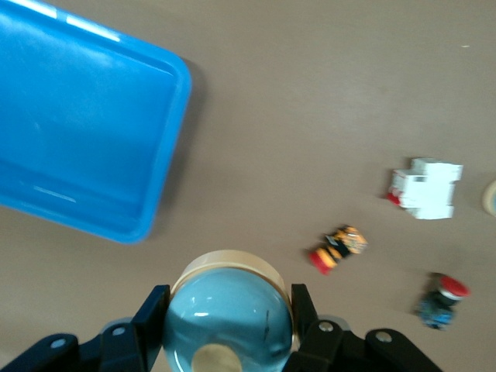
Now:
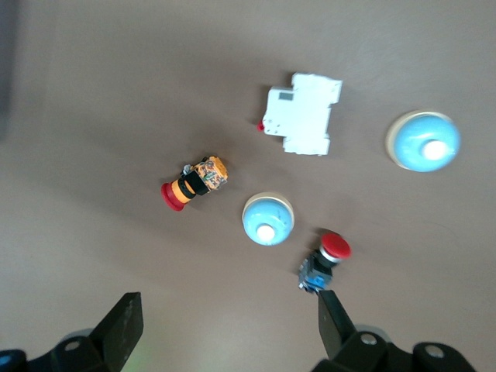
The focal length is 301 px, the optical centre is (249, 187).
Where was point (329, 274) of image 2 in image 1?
[451, 311]
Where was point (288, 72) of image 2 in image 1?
[408, 158]
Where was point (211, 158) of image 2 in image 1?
[349, 228]
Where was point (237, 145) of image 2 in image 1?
[367, 215]
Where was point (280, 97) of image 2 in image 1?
[415, 180]
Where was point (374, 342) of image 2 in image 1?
on the gripper
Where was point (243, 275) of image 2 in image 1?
[367, 321]
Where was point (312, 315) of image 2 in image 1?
[426, 348]
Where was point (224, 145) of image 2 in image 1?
[356, 216]
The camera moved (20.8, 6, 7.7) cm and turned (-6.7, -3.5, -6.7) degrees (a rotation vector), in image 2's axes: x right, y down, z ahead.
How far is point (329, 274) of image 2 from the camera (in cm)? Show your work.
Same point in image 1: (451, 311)
Lens distortion: small
Without the rotation = (451, 311) rotated by (6.7, 3.5, 6.7) degrees = (455, 299)
Disparity in x = 455 - 329 = 126 px
Pixels from centre = 455 - 249 = 206 px
Depth = (focal length * move right - pixels from centre * move ahead) / disparity = (301 * 20.8 - 206 * 7.7) / 126 = (6260.8 - 1586.2) / 126 = 4674.6 / 126 = 37.1 cm
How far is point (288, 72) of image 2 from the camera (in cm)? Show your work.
Same point in image 1: (408, 158)
Lens distortion: small
Without the rotation = (408, 158) rotated by (6.7, 3.5, 6.7) degrees = (440, 141)
Disparity in x = 440 - 288 = 152 px
Pixels from centre = 440 - 249 = 191 px
Depth = (focal length * move right - pixels from centre * move ahead) / disparity = (301 * 20.8 - 191 * 7.7) / 152 = (6260.8 - 1470.7) / 152 = 4790.1 / 152 = 31.5 cm
